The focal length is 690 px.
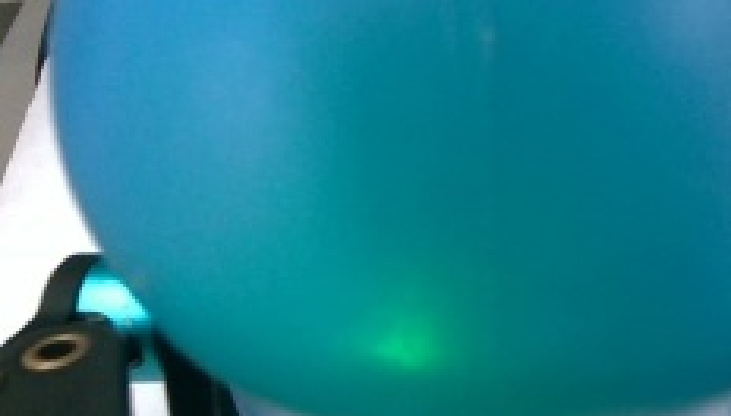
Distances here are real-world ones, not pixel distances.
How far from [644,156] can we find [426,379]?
0.068ft

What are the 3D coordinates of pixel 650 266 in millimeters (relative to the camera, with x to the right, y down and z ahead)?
(19, 4, 44)

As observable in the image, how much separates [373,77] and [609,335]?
0.023 metres

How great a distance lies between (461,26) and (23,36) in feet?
5.275

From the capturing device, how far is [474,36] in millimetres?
41

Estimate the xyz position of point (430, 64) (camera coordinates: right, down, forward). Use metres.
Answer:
(0.004, -0.009, 0.042)

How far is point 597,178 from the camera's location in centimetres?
4.2

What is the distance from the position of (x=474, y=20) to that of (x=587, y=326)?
0.070 feet

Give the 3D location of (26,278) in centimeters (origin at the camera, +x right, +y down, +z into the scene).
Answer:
(-11.1, 2.3, 23.4)

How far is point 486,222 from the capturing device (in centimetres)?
4.4

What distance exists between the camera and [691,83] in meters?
0.041

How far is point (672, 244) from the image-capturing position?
0.044 meters

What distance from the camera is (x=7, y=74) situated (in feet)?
4.466

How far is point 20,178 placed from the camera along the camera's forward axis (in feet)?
0.882

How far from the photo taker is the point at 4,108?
1.294 m

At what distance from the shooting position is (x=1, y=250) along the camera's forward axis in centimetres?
24.4
